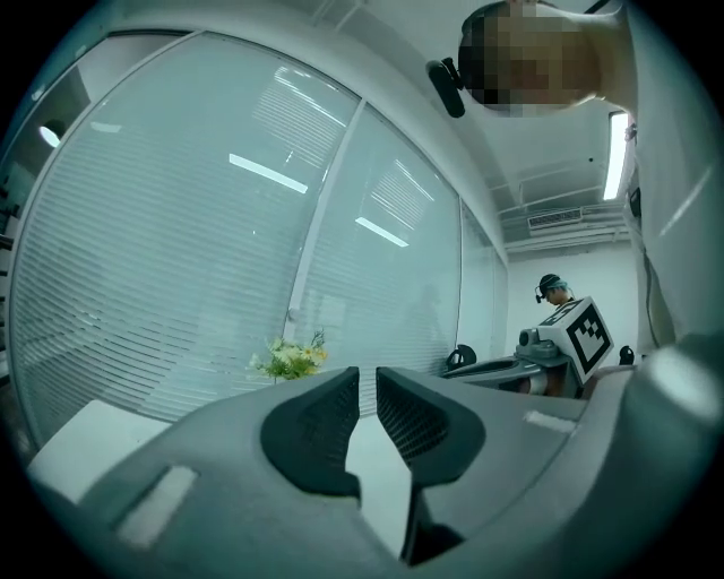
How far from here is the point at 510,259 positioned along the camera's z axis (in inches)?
104.95

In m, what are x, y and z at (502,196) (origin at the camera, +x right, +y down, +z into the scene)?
(2.253, -1.483, 2.139)

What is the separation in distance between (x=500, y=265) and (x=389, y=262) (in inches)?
93.33

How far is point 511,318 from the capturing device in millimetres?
2366

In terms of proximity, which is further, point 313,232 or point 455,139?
point 455,139

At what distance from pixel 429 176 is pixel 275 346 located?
1.292 meters

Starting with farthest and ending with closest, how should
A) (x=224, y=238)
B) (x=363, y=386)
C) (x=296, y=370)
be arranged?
(x=363, y=386) → (x=224, y=238) → (x=296, y=370)

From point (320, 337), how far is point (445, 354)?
3.186 ft

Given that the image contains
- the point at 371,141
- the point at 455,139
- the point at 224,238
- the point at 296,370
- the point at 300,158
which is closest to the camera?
the point at 296,370

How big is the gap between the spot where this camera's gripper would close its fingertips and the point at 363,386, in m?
0.618

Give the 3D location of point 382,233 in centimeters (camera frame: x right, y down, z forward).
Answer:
(8.0, -23.3, 72.2)

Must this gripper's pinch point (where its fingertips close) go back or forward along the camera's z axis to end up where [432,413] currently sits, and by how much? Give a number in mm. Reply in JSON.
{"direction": "back", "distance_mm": 50}

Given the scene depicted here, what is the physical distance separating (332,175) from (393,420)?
2.332 feet

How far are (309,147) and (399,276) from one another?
0.653m

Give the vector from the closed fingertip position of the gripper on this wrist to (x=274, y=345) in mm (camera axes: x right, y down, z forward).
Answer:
(-220, 85, 254)

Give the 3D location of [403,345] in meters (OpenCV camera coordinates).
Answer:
(0.183, 0.276, 0.770)

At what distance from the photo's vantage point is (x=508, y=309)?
8.027 feet

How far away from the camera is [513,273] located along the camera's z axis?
2.575 metres

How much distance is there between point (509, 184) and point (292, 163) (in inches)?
119.55

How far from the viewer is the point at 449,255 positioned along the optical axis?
1.087 metres

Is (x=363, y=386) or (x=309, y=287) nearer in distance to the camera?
(x=309, y=287)

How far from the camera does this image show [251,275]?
1.368 feet

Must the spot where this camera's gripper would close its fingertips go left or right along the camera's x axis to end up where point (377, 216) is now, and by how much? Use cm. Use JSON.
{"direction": "right", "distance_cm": 4.7}

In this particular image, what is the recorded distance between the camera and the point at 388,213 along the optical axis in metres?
0.749

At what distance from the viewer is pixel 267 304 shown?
440mm

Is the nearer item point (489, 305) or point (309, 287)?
point (309, 287)

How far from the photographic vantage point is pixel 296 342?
0.485 metres
